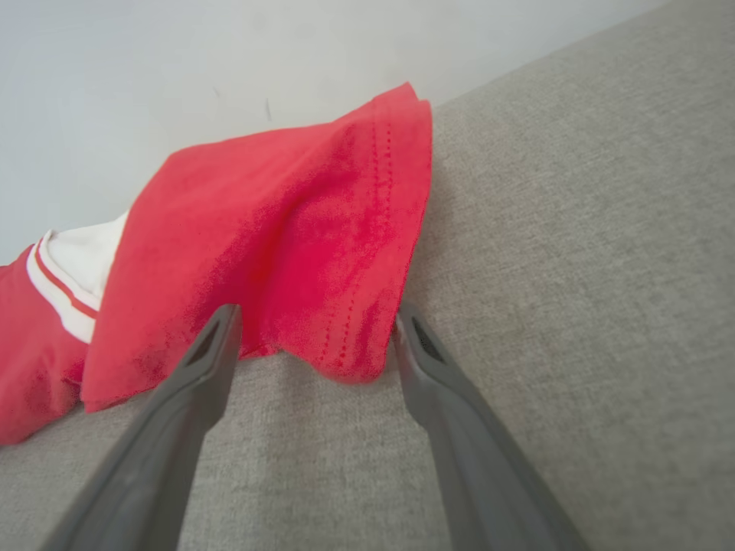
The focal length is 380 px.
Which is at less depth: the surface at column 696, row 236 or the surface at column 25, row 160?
The surface at column 696, row 236
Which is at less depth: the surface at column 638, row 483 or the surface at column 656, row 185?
The surface at column 638, row 483
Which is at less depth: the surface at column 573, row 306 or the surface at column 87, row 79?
The surface at column 573, row 306
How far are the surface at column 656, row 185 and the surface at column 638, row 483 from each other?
4.6 in
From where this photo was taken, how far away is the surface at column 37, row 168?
13.4 in
